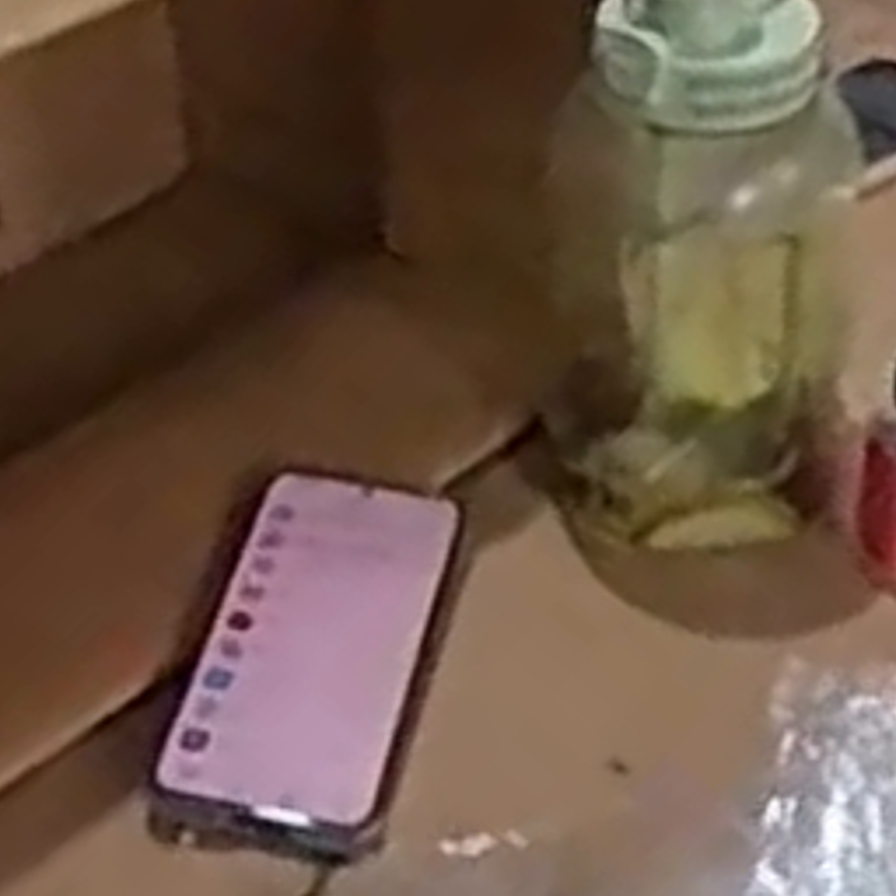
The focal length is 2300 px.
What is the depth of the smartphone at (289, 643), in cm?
78.9
